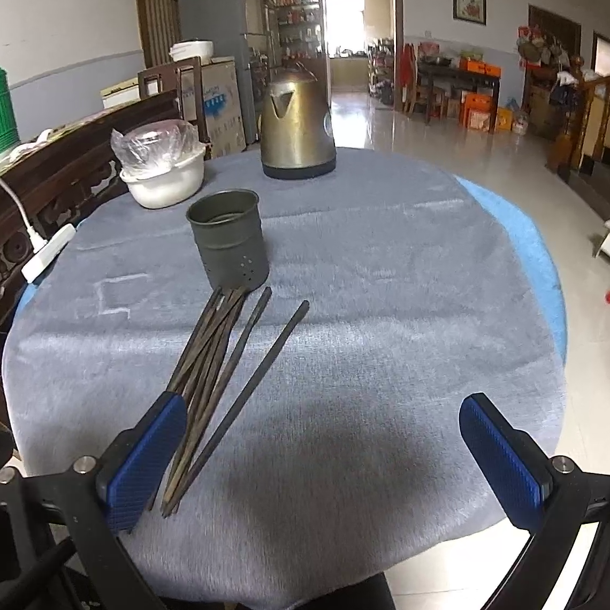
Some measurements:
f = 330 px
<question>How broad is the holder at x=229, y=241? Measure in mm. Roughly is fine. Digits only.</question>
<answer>74</answer>
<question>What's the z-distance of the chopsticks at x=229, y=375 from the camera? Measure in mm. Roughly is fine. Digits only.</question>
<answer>289</answer>
